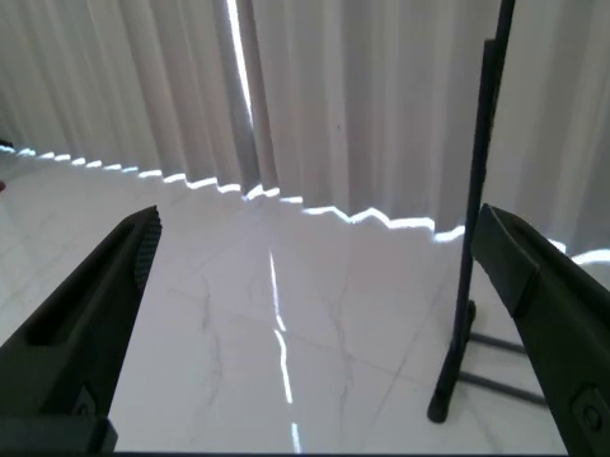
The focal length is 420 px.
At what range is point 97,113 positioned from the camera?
89.99 inches

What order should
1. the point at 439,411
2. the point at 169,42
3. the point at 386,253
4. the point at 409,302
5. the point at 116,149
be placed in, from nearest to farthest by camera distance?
the point at 439,411
the point at 409,302
the point at 386,253
the point at 169,42
the point at 116,149

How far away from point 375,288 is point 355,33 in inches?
33.96

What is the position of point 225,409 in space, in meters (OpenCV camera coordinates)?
(-0.197, 0.450, 1.014)

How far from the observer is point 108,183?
2246 millimetres

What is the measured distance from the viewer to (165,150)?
216.4 centimetres

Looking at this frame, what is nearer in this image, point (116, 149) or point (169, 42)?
point (169, 42)

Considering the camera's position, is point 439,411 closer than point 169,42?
Yes

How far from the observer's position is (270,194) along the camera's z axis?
1.95 metres

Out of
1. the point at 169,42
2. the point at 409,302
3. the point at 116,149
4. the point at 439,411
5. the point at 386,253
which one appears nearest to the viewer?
the point at 439,411

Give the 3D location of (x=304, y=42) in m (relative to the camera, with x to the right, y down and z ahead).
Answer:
(-0.002, -0.676, 1.500)

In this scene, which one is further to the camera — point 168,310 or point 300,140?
point 300,140

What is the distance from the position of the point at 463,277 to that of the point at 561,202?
66.7 centimetres

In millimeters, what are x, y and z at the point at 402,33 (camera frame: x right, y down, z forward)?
(313, -628, 1341)

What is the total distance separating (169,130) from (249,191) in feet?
1.76

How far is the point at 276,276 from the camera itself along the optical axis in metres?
1.45

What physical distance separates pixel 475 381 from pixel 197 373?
28.09 inches

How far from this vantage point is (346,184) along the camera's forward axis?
1695mm

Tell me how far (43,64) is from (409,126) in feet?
7.00

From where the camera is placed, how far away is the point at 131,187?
2.16m

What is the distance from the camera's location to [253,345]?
1.19 metres

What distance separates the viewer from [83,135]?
243.9 cm

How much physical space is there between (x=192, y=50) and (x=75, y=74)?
88.1 centimetres
